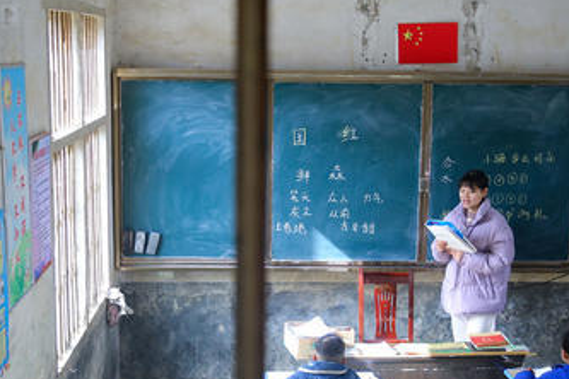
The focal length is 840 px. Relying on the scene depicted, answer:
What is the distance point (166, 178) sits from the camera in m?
5.43

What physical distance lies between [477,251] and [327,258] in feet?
3.24

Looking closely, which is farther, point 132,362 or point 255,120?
point 132,362

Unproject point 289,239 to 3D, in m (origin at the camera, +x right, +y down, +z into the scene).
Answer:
(0.03, 0.33, 5.51)

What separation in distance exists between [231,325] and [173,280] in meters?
0.51

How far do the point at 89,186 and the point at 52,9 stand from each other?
135 cm

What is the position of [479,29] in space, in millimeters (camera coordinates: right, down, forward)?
(1276, -1045, 5555)

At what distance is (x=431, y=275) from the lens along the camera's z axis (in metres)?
5.59

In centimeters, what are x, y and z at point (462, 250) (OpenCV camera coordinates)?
(107, 37, 507)

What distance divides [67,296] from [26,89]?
4.56 ft

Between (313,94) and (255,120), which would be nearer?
(255,120)

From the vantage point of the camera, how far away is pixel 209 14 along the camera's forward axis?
5.48 metres

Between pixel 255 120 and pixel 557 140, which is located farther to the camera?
pixel 557 140

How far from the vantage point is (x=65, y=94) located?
13.8 feet

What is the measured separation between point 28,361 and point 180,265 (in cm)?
222

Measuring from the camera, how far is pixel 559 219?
5.59 metres

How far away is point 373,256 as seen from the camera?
18.2 feet

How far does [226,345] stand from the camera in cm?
565

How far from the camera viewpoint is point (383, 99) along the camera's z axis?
17.9ft

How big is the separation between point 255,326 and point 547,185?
485 cm

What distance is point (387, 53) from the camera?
5535 mm
